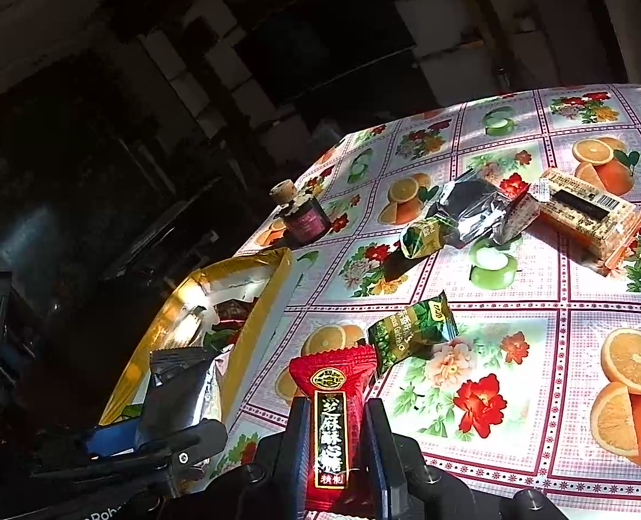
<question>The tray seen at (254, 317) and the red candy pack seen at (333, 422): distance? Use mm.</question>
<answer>~239 millimeters</answer>
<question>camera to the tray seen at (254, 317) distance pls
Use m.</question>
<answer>Somewhere near 0.327 meters.</answer>
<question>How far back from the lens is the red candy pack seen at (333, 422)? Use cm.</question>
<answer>About 9.8 centimeters.</answer>
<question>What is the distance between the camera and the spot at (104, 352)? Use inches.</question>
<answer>Its depth is about 99.1 inches.</answer>
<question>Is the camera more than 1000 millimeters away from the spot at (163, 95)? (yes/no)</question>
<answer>yes</answer>
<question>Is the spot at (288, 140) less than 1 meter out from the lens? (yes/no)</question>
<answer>no</answer>
